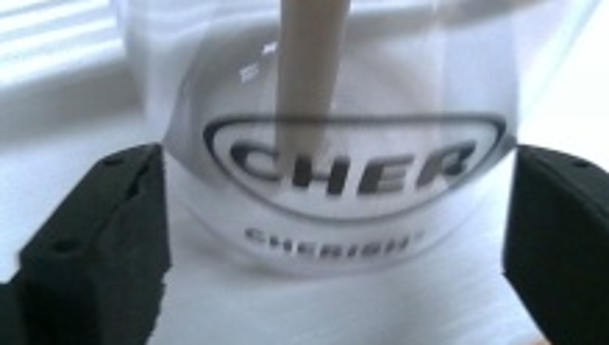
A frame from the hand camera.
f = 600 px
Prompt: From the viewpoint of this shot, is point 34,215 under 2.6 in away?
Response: No.

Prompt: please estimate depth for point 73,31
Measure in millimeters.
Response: 157 mm.

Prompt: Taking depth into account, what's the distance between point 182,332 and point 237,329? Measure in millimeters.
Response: 11 mm.

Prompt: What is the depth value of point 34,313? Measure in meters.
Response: 0.067 m.

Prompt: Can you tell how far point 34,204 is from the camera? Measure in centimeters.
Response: 13.1 cm.

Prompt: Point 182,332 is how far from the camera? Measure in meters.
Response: 0.119 m.

